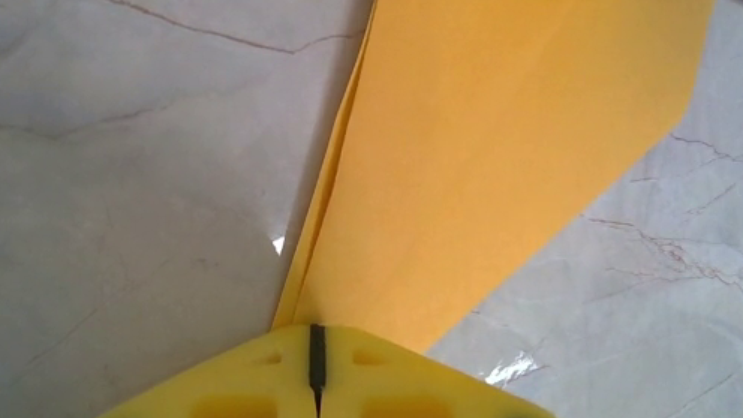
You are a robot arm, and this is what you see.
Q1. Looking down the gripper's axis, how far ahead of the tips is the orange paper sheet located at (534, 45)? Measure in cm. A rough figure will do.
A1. 4

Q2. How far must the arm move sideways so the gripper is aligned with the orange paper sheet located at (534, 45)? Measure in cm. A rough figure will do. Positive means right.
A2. 4

